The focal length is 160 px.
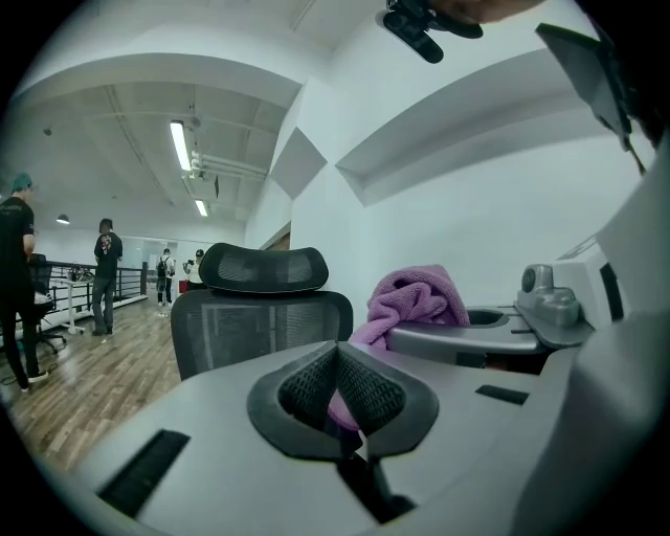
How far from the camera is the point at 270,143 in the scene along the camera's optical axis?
2.135 metres

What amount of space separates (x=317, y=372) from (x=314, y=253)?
450 millimetres

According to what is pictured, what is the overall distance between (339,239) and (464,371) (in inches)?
23.27

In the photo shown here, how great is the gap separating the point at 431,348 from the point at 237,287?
457 mm

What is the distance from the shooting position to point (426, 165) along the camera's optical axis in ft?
1.452

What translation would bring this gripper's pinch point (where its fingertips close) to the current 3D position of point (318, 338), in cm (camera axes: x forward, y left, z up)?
(35.1, 5.4, -17.3)

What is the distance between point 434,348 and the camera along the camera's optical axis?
84mm

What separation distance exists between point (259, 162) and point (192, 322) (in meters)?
3.245

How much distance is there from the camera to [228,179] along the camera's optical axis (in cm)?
285.1

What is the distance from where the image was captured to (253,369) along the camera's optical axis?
6.7 cm

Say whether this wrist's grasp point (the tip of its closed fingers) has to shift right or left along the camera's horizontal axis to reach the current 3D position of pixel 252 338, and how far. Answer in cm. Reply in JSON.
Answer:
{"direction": "left", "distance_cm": 23.0}

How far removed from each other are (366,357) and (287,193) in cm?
102.8

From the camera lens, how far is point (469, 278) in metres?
0.354

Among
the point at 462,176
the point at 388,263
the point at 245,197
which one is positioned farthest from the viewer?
the point at 245,197

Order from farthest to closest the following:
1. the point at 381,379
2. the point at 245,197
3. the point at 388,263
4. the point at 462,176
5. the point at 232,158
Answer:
1. the point at 245,197
2. the point at 232,158
3. the point at 388,263
4. the point at 462,176
5. the point at 381,379

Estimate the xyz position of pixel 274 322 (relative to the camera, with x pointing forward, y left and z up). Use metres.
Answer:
(0.431, 0.172, -0.168)

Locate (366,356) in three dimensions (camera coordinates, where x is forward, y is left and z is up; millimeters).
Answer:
(84, -20, -54)

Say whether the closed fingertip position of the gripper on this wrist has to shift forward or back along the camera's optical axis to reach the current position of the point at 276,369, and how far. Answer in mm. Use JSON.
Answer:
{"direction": "back", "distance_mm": 41}

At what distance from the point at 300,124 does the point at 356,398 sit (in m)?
0.853

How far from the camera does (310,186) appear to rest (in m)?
0.744

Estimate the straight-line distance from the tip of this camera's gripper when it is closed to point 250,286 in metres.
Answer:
0.393

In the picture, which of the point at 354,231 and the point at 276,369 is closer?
the point at 276,369

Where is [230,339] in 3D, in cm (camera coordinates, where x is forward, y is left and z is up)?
(35.6, 27.5, -19.9)

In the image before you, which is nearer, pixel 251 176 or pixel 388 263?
pixel 388 263

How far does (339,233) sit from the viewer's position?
2.047ft

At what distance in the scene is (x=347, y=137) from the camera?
54.9 centimetres

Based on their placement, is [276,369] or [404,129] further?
[404,129]
